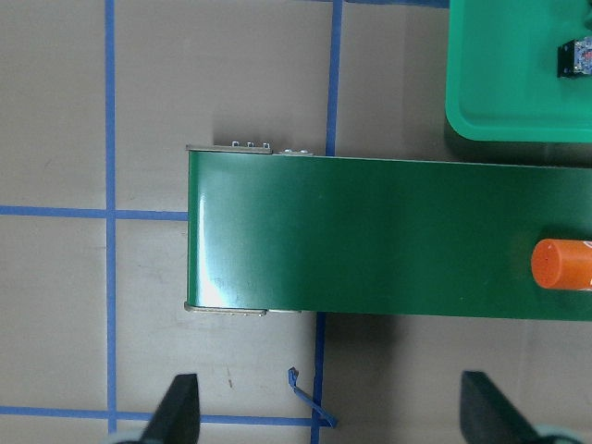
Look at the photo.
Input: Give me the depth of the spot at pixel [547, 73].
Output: roughly 46.3 cm
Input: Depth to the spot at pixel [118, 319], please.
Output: roughly 48.8 cm
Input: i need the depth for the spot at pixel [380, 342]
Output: roughly 49.5 cm
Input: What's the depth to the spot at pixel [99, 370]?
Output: roughly 49.5 cm
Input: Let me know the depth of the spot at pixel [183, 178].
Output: roughly 47.1 cm
